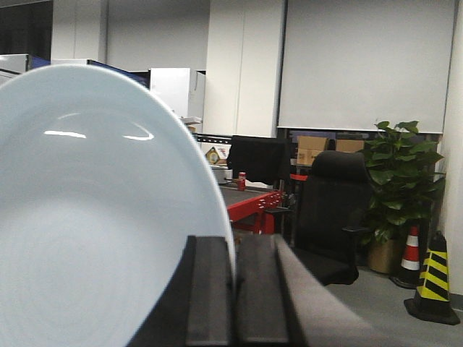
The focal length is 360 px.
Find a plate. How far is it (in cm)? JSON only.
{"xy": [95, 217], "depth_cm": 16.8}
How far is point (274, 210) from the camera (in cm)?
227.0
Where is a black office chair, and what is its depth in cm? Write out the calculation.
Location: (329, 210)
Opposite edges: (296, 211), (361, 222)
Apparent size = √((361 - 296)² + (222 - 211)²) = 66 px
True size ≈ 40.2 cm
Distance from the camera = focal length × true size / apparent size = 360 × 40.2 / 66 = 219.3 cm
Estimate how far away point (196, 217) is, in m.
0.15
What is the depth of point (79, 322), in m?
0.16
